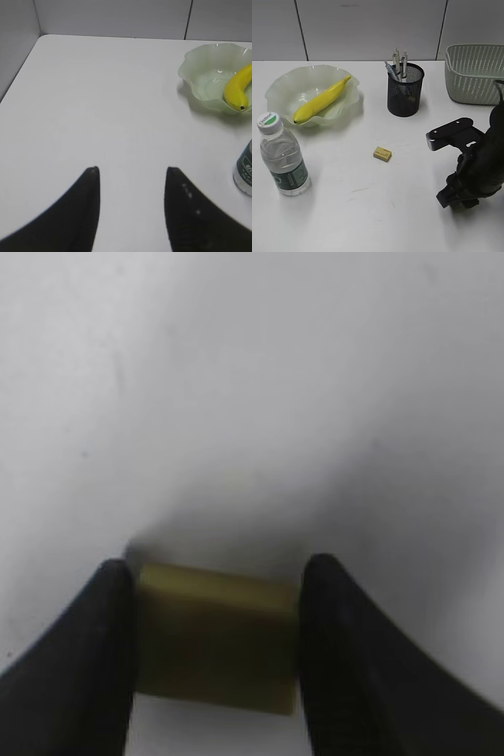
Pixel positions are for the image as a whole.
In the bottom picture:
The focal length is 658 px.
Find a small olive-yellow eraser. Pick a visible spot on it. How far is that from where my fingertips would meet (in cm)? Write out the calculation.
Where the fingertips would meet: at (220, 611), depth ≈ 12.1 cm
Small olive-yellow eraser: at (218, 639), depth ≈ 10.6 cm
Ahead = object depth − fingertip depth = 10.6 − 12.1 = -1.5 cm
Right of the fingertips ≈ 0.0 cm
Down from the fingertips ≈ 0.1 cm
Distance = √(ahead² + right² + down²) = √((-1.5)² + 0.0² + 0.1²) = 1.5 cm
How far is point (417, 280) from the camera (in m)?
0.097
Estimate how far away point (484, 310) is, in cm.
9.8
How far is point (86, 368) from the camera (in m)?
0.101
